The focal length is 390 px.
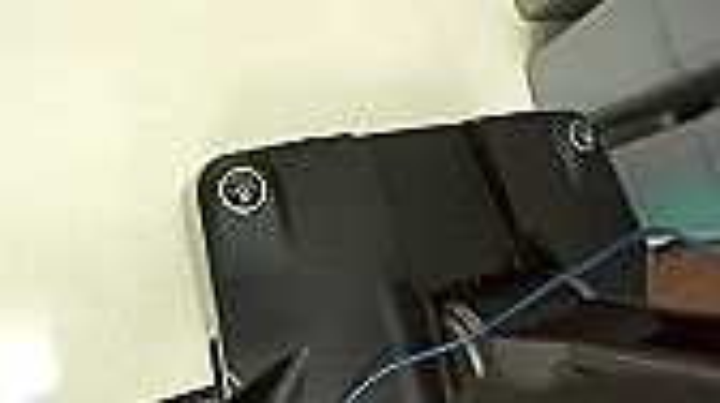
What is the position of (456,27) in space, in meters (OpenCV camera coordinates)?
(0.240, -0.434, 0.967)

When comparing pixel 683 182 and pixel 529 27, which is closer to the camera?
pixel 683 182

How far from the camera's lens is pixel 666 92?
76.3 cm

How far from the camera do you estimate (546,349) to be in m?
0.34

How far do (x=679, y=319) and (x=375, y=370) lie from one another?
28.8 cm

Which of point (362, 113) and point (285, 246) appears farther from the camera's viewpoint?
point (362, 113)

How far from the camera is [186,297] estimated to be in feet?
2.23

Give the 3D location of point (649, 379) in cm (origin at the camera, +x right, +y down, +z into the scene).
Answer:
(19.2, 11.8, 25.9)

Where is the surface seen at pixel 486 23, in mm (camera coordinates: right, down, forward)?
(325, -459, 998)

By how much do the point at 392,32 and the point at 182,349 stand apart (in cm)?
79.0

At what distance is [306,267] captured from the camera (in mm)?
457

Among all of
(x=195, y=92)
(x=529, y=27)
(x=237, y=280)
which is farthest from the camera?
(x=529, y=27)

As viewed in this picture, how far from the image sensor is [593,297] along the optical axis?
1.421 ft

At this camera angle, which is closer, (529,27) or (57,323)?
(57,323)

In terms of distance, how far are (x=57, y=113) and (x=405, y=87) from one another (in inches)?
26.47

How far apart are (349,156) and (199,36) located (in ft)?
1.56

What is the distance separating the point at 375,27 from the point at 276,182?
1.908 ft

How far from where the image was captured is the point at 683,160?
71.8 centimetres

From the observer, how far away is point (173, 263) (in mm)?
683

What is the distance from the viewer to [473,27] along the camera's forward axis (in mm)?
983

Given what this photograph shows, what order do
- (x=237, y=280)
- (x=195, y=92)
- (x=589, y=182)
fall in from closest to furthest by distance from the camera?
(x=237, y=280)
(x=589, y=182)
(x=195, y=92)

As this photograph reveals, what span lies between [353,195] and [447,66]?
23.20 inches

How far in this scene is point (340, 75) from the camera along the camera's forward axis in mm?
849
